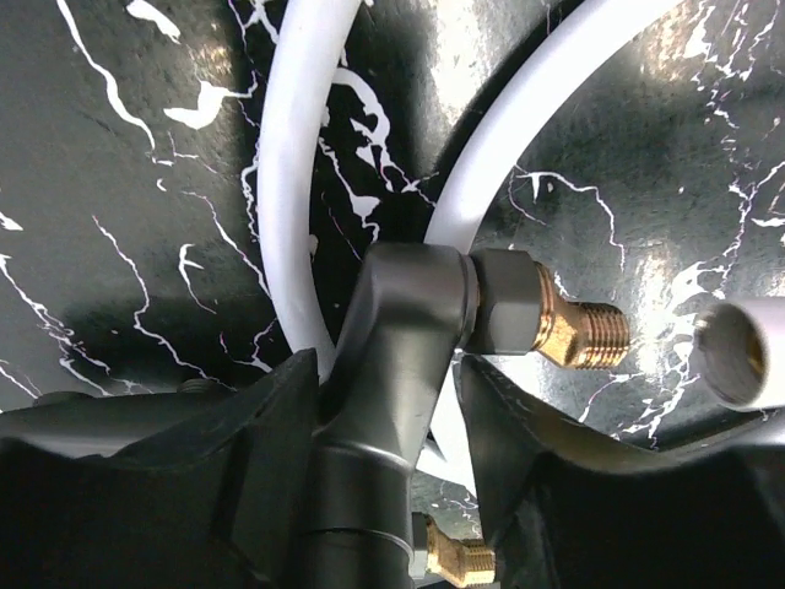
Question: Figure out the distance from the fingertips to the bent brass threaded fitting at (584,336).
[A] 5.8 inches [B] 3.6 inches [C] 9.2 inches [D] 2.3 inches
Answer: D

